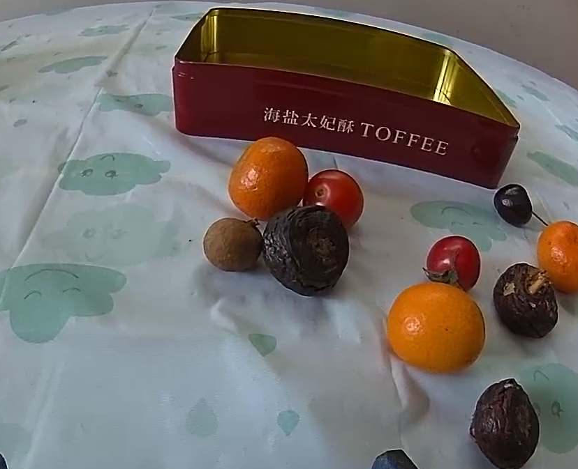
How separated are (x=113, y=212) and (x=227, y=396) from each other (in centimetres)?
12.0

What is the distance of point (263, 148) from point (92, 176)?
107mm

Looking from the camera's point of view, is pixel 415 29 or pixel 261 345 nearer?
pixel 261 345

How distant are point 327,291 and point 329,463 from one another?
79mm

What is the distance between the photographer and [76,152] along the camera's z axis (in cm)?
25.2

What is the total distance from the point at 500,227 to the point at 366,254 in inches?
4.41

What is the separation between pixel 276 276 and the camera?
181 millimetres

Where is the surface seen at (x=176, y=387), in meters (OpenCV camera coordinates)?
(-0.040, 0.056, 0.145)

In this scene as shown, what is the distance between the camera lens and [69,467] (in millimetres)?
115

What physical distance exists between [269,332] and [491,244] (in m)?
0.156

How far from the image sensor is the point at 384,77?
1.346 ft

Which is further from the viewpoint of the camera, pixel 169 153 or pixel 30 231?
pixel 169 153

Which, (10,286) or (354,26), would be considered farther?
(354,26)

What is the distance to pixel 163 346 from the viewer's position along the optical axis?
0.515ft

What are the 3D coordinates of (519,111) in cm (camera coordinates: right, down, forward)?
(28.2, -15.9, 45.1)

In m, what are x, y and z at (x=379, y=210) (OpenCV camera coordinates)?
(0.052, -0.015, 0.243)

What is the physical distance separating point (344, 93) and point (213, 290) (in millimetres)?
150

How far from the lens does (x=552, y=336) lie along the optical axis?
0.654 ft

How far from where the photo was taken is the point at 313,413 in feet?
0.478

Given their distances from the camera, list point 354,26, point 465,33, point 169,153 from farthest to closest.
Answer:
point 465,33, point 354,26, point 169,153

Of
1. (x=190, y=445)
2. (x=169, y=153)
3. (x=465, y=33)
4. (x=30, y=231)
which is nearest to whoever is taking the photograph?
(x=190, y=445)

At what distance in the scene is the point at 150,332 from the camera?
16.1cm

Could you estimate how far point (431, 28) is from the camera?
736mm
